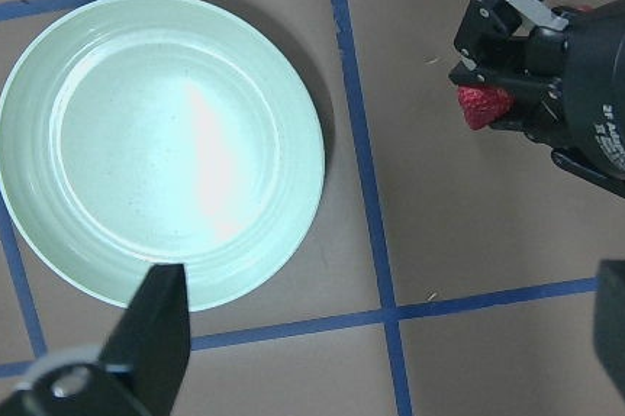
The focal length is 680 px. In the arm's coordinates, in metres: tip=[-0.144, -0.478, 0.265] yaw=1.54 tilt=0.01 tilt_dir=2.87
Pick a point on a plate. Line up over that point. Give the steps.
Plate: pixel (158, 131)
Where the gripper would land: (368, 90)
Error right in the image ≈ -0.131 m
Error up in the image ≈ -0.022 m
Image right, in the arm's axes = (cos(yaw), sin(yaw)) = (cos(1.54), sin(1.54)) = (0.031, 1.000)
Image up, in the arm's axes = (-sin(yaw), cos(yaw)) = (-1.000, 0.031)
Move = error right · image right + error up · image up = -0.131 · (0.031, 1.000) + (-0.022) · (-1.000, 0.031) = (0.018, -0.132) m
New position = tip + move = (-0.144, -0.478) + (0.018, -0.132) = (-0.126, -0.610) m
Distance to move = √(0.018² + (-0.132)²) = 0.133 m
Already lined up (within 0.02 m)? 0.133 ≥ 0.02, so no
